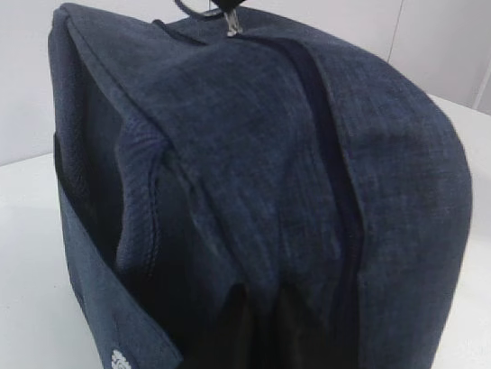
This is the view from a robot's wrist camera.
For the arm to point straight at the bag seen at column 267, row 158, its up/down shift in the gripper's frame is 4.3 cm up.
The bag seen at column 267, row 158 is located 4.3 cm from the end effector's fingertips.
